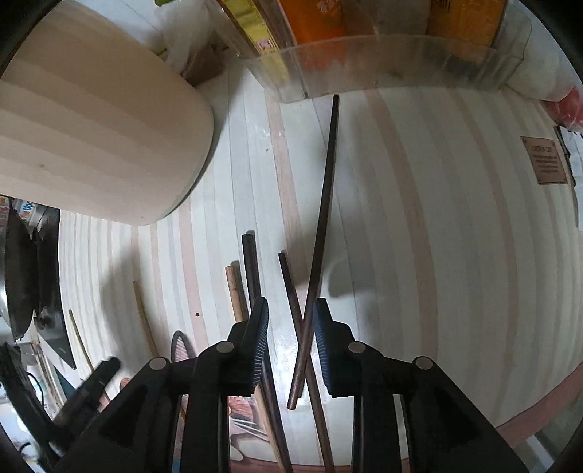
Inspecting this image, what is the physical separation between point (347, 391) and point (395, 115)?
208mm

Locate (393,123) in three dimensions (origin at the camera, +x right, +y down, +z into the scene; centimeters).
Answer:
(9.1, -10.9, 16.1)

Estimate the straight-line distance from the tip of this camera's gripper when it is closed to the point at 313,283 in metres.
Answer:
0.045

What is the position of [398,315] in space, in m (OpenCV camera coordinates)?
(0.082, 0.052, 0.152)

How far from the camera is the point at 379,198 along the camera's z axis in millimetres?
162

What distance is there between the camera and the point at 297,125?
7.26 inches

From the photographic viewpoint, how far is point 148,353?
218 mm

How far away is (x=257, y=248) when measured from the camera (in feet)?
0.610

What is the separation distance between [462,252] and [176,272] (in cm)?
26.4

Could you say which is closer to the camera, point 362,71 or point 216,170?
point 362,71

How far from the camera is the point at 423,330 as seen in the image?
0.475 ft

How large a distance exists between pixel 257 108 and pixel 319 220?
0.445 ft

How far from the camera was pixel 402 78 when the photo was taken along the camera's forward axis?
0.145 m

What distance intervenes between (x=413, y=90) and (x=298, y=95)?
0.116 metres

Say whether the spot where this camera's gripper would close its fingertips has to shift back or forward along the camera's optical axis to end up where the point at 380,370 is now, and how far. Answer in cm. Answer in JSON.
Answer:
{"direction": "back", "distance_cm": 6.7}

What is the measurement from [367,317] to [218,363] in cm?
12.5

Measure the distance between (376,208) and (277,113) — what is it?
0.131 meters

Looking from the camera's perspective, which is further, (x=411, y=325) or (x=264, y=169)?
(x=264, y=169)

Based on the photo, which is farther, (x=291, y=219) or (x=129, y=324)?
(x=129, y=324)

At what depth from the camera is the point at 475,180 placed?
0.137 meters

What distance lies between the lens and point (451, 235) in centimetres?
14.3

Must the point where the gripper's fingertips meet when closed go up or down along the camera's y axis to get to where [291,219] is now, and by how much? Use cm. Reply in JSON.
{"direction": "up", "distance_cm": 5.9}

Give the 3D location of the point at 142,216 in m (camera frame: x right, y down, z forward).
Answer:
(-0.150, -0.031, 0.190)

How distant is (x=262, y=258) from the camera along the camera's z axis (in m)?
0.184

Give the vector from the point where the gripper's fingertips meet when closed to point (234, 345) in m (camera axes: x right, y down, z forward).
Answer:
(-0.022, 0.001, -0.052)
